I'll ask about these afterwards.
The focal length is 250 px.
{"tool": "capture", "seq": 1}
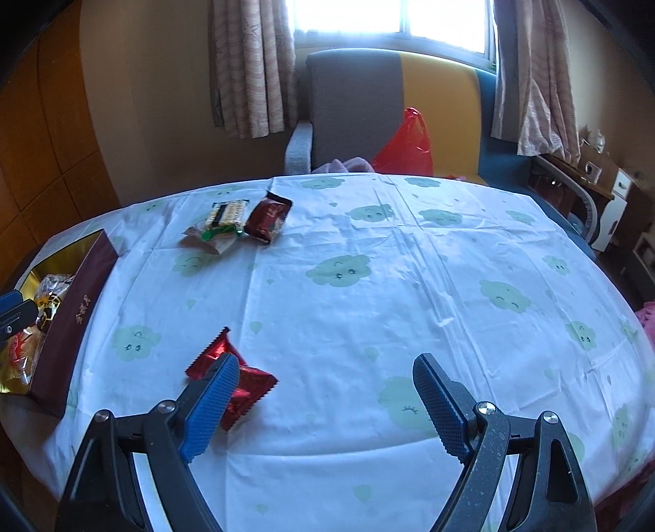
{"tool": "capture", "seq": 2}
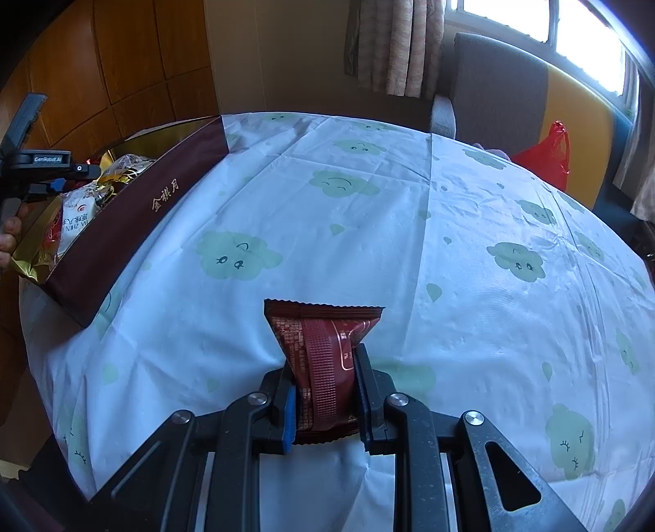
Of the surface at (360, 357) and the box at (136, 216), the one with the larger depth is the box at (136, 216).
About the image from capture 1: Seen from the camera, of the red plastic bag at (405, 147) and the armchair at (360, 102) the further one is the armchair.
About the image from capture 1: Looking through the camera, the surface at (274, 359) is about 7.6 inches away.
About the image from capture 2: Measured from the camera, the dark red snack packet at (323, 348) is 3.7 inches away.
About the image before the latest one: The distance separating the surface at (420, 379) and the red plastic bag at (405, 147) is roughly 25.9 inches.
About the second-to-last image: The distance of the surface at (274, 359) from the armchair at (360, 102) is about 40.1 inches.
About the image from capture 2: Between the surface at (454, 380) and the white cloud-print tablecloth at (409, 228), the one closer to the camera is the surface at (454, 380).
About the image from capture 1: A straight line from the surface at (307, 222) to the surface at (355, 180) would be 6.0 inches long.
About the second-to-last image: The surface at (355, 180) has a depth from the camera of 16.2 inches.
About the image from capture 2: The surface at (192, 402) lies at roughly 4.2 inches from the camera.
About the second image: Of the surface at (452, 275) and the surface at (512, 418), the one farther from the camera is the surface at (452, 275).
